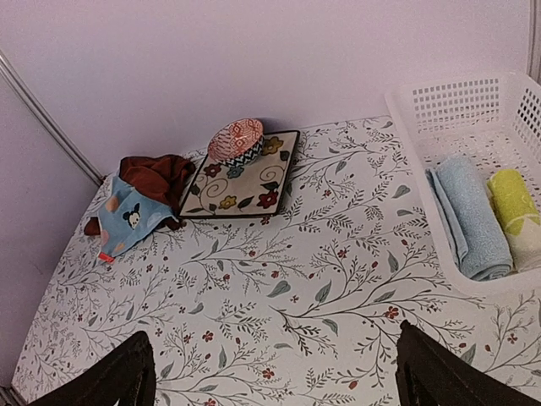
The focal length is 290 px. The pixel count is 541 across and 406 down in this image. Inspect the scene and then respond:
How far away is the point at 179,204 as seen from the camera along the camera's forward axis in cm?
56.7

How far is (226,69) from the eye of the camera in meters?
0.508

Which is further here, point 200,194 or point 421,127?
point 200,194

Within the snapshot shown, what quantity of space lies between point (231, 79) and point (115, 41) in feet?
0.888

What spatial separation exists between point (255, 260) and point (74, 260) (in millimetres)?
513

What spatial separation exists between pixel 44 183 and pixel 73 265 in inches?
11.21

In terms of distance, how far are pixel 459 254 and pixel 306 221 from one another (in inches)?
9.02

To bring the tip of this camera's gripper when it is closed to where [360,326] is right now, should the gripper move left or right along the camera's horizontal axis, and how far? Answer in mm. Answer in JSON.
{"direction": "right", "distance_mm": 101}

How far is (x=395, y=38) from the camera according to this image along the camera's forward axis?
0.397 metres

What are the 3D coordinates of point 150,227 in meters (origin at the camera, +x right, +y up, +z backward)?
(-0.238, -0.051, -0.532)

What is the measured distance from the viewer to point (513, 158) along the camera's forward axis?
1.127ft

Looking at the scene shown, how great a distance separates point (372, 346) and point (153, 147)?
673 mm

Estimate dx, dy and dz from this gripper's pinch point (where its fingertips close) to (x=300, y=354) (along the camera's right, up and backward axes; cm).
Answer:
(3.2, -12.8, -21.2)

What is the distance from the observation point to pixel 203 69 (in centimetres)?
51.4

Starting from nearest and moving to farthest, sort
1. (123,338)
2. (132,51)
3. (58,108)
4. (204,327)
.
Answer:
(204,327)
(123,338)
(132,51)
(58,108)

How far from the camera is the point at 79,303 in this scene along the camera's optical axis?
1.636 ft

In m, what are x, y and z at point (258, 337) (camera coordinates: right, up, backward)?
(-0.018, -0.173, -0.338)

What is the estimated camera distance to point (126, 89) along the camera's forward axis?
57.2 centimetres

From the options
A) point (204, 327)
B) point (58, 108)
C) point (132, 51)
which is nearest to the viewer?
point (204, 327)

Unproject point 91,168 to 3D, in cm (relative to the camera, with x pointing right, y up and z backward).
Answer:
(-59.1, 10.6, -81.5)

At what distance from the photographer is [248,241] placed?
0.445m

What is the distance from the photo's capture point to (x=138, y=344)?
8.4cm

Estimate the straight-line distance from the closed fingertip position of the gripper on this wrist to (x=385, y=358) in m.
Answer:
0.244

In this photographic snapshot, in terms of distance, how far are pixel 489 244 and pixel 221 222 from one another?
0.404 metres

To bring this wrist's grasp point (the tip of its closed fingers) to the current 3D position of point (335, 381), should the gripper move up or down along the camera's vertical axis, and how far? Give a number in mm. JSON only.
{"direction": "down", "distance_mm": 146}

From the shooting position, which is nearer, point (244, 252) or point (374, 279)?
point (374, 279)

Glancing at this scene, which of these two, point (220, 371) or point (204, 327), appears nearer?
point (220, 371)
